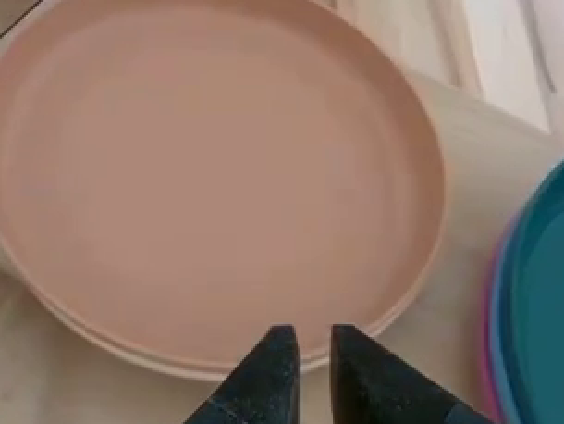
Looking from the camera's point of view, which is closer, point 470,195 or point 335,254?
point 335,254

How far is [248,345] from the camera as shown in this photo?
0.215 metres

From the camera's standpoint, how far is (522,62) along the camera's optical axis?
1.343ft

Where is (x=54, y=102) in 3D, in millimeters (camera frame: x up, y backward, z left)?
(45, -248, 95)

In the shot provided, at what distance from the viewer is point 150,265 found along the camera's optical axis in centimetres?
22.8

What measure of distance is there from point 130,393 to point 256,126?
5.05 inches

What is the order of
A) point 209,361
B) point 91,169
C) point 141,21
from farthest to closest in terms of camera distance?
1. point 141,21
2. point 91,169
3. point 209,361

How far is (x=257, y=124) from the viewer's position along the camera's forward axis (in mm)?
272

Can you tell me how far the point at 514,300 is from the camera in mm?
215

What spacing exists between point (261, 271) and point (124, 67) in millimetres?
112

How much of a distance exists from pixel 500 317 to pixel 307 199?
0.091 m

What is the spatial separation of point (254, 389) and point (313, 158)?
0.199 metres

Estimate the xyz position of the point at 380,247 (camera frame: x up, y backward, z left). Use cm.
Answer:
(-1.5, -24.5, -4.0)

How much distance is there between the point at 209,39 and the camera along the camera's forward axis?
287 mm

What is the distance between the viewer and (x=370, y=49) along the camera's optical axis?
0.281m

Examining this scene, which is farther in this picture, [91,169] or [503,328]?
[91,169]

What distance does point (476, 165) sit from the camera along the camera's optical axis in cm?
29.5

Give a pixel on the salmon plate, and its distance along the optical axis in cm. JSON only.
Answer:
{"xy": [211, 149], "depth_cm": 26.1}
